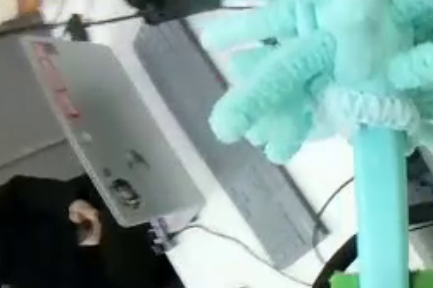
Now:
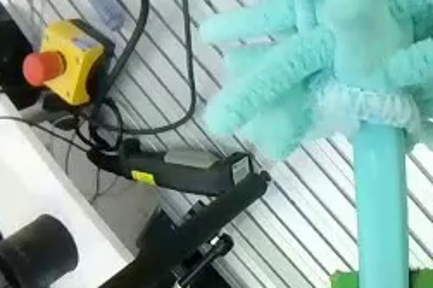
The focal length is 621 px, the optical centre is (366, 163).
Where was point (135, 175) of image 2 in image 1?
out of view
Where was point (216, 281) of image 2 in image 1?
hidden
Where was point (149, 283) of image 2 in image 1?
out of view
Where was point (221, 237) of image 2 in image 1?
out of view
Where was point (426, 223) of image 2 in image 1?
out of view
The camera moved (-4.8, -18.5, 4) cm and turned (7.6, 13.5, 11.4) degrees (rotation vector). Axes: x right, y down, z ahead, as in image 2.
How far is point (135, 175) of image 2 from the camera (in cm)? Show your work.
In image 1: out of view, so can't triangulate
Depth by eye ≈ 72.0 cm
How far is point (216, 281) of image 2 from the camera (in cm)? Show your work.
In image 1: hidden, so can't triangulate
Depth by eye ≈ 76.4 cm
